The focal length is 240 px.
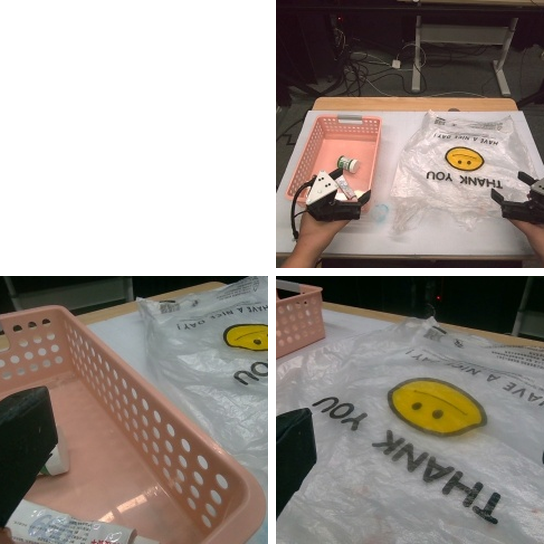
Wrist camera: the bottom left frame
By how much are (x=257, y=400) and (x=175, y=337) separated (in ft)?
0.57

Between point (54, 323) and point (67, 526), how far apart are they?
218 mm

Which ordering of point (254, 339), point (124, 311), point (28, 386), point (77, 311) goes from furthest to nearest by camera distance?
point (77, 311) > point (124, 311) > point (254, 339) > point (28, 386)

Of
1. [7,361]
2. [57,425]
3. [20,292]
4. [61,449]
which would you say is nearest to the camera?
[61,449]

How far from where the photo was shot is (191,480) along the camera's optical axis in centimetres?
15.2

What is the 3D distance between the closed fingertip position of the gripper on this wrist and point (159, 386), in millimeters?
192

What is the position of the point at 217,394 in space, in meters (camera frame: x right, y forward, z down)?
(0.099, 0.277, -0.018)

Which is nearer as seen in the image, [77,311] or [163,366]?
[163,366]

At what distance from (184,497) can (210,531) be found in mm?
27

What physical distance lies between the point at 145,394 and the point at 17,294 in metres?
1.64

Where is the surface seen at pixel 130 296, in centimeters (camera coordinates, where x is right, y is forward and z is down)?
(-2.4, 183.9, -85.4)

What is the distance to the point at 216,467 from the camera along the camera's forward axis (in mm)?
125

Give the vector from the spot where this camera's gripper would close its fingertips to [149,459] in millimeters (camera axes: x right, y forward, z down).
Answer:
(-5, 98, 46)

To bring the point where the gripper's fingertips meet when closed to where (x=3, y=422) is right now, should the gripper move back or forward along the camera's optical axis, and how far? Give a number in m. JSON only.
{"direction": "back", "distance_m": 0.041}

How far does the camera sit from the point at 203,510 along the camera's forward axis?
0.15 m

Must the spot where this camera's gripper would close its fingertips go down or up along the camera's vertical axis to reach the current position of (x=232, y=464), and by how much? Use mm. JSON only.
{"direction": "down", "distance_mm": 32}

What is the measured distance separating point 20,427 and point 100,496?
0.14 metres

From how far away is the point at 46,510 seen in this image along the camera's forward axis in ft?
0.59

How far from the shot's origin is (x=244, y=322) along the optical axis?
402mm

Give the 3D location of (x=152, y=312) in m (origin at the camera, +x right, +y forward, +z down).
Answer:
(0.032, 0.408, -0.165)

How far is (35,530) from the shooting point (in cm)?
17.1

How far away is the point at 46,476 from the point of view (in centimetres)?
21.5

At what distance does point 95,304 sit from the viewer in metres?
1.81

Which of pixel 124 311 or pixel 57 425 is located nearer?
pixel 57 425

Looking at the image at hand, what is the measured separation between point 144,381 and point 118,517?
0.338 feet

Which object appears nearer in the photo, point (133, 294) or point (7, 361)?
point (7, 361)

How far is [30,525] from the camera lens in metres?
0.17
